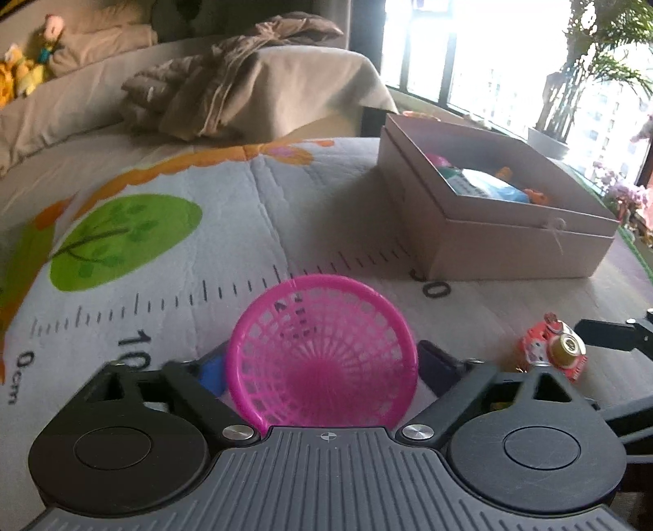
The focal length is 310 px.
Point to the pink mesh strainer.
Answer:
[323, 351]

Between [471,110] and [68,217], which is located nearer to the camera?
[68,217]

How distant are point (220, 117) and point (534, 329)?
0.62 m

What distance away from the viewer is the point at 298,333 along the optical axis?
0.13 m

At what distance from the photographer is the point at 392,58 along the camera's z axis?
288.9 cm

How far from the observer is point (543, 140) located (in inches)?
52.18

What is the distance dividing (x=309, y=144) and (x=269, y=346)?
308 millimetres

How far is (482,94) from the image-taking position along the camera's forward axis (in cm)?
209.6

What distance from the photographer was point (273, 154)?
1.121 feet

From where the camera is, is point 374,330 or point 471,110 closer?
point 374,330

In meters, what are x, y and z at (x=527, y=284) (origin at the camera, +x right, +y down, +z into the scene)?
(0.162, 0.013, 0.208)

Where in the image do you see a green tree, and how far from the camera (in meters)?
(127, 241), 0.220 meters

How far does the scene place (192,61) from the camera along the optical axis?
2.246 ft

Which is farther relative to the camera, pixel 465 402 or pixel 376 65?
pixel 376 65

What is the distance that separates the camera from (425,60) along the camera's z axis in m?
2.50

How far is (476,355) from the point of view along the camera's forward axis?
162 millimetres

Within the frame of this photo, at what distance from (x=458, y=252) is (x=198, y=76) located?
2.204 ft

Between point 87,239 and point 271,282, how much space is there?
19.2cm

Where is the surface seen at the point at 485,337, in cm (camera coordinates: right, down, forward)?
(10.0, 4.3, 17.1)
